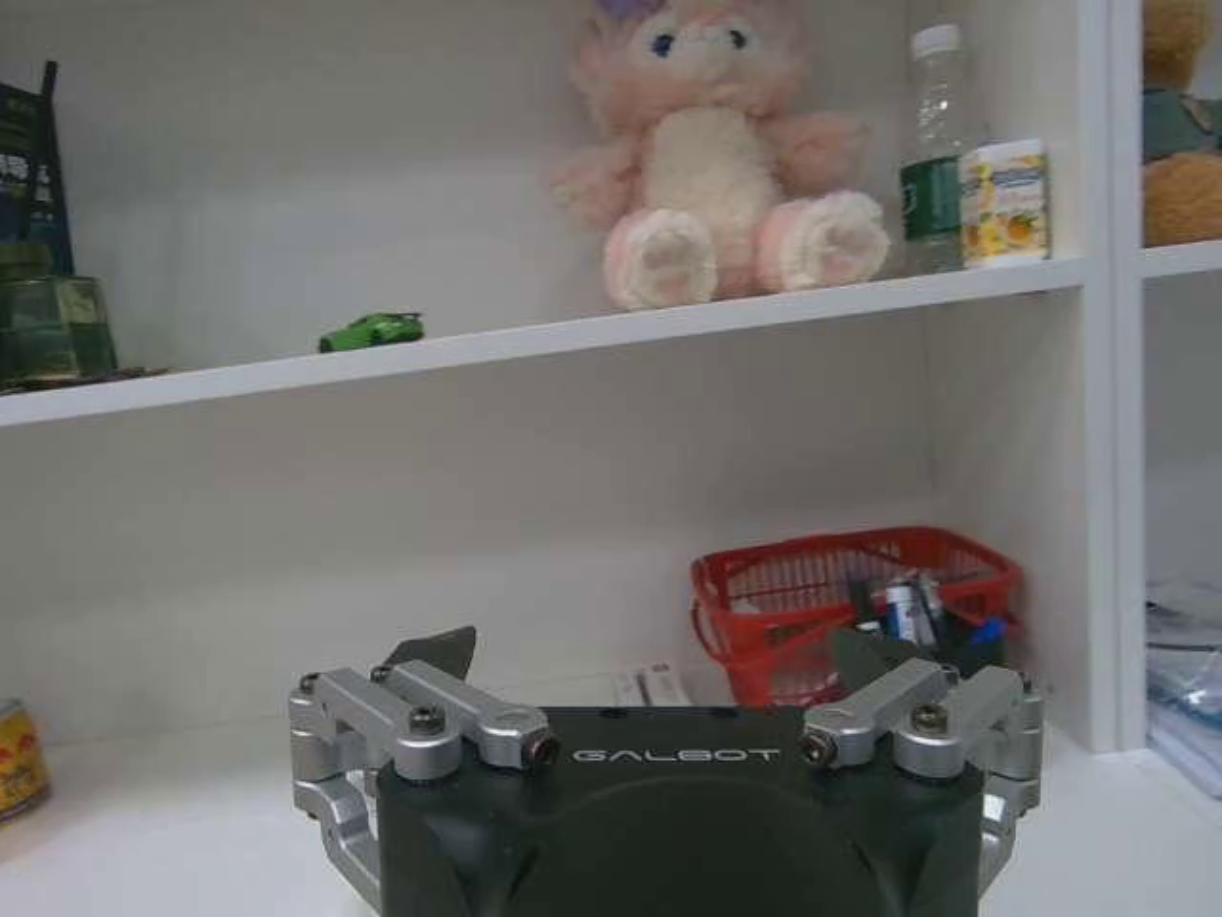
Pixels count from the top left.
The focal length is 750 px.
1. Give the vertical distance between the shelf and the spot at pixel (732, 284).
Its height is 14.1 inches.
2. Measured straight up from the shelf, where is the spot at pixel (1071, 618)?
It's 3.7 inches up.
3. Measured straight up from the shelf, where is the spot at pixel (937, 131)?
It's 17.7 inches up.
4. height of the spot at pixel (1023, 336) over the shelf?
Its height is 11.6 inches.
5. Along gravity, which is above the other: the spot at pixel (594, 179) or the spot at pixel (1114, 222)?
It's the spot at pixel (594, 179).
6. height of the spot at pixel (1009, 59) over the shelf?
It's 19.1 inches up.
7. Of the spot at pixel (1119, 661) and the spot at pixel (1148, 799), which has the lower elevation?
The spot at pixel (1148, 799) is lower.
